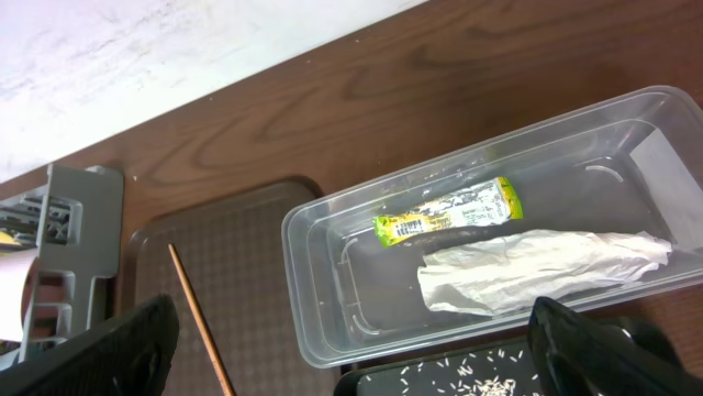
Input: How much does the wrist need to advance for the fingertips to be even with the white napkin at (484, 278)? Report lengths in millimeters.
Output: Roughly 189 mm.
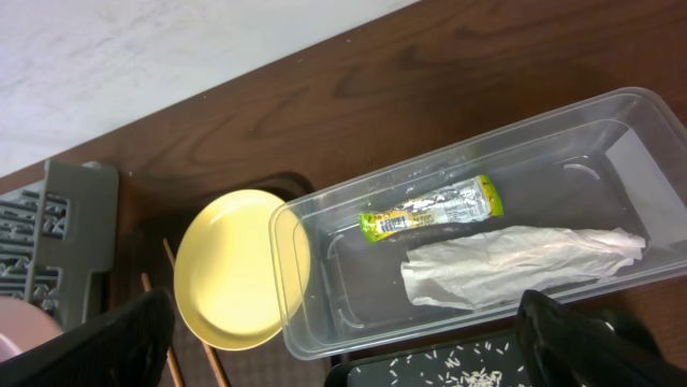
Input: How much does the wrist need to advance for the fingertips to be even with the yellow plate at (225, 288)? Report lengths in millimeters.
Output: Roughly 268 mm.
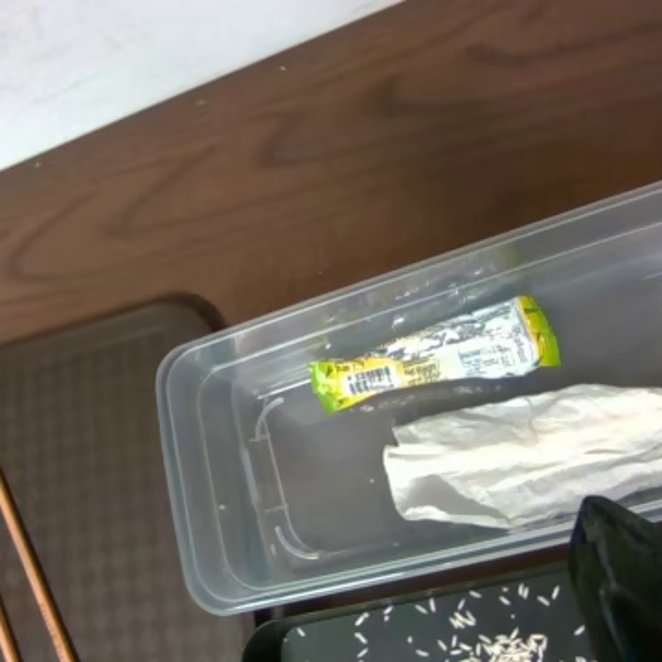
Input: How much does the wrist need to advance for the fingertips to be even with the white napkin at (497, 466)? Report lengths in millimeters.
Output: Roughly 189 mm.
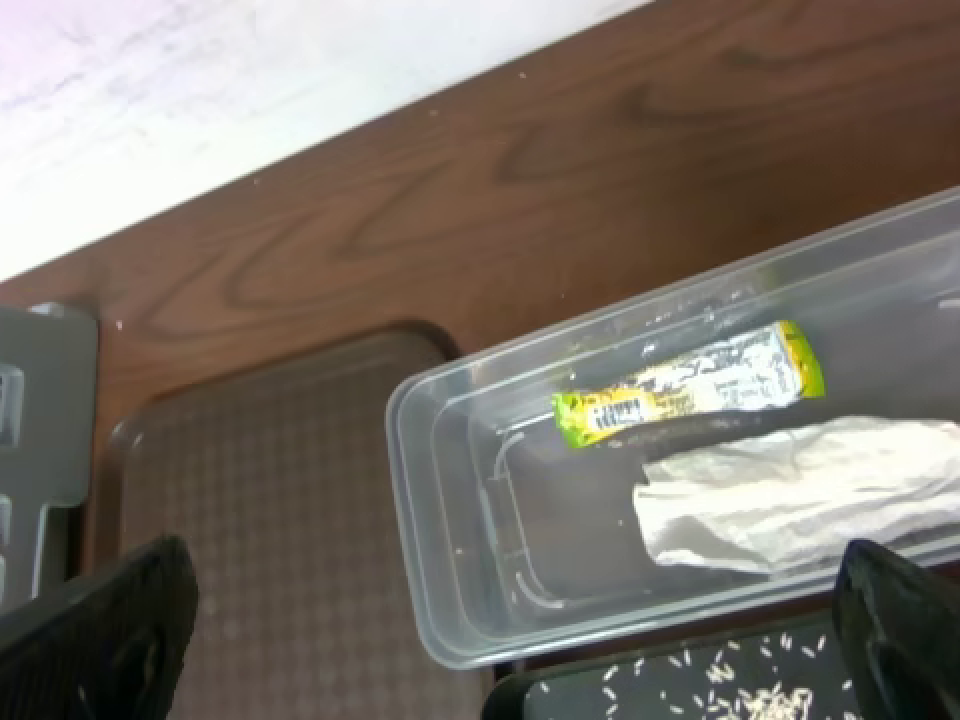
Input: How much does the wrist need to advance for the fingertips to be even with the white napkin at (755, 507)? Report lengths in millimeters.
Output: Roughly 189 mm.
